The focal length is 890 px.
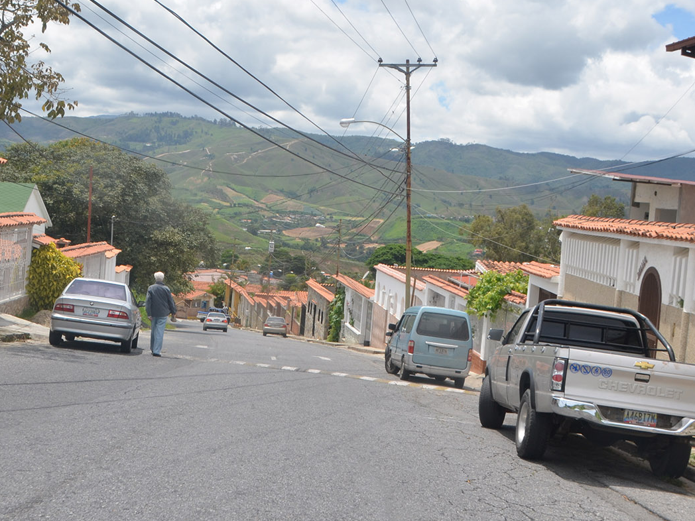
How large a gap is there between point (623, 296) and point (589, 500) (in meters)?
11.6

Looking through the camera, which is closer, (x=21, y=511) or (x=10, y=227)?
(x=21, y=511)

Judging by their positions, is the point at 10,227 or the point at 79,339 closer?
the point at 79,339

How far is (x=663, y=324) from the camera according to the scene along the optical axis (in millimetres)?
16032

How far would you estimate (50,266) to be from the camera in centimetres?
3050

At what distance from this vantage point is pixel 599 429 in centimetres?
935

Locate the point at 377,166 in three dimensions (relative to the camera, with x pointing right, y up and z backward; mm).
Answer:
(1318, 4182, -39689)

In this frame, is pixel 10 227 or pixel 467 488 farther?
pixel 10 227

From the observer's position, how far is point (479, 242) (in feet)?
202

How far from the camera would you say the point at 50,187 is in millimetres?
54212

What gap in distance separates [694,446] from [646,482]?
3.07 m

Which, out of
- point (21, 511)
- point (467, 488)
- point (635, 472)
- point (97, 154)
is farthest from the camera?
point (97, 154)

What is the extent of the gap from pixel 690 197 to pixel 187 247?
113ft

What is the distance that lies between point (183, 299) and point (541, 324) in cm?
6841

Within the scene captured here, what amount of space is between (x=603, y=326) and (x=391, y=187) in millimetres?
41670

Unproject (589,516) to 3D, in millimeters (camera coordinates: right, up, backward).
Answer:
(1934, -2043, -7405)

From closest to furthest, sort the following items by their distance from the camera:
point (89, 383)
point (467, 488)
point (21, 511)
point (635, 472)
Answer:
point (21, 511) < point (467, 488) < point (635, 472) < point (89, 383)

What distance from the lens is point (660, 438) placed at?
9.24m

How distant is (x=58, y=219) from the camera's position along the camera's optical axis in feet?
177

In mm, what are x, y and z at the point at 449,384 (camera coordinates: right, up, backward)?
(2813, -3408, -25167)

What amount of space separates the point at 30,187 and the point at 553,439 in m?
30.4

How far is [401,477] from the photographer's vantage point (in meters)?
8.07

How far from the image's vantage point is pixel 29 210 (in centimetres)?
3728
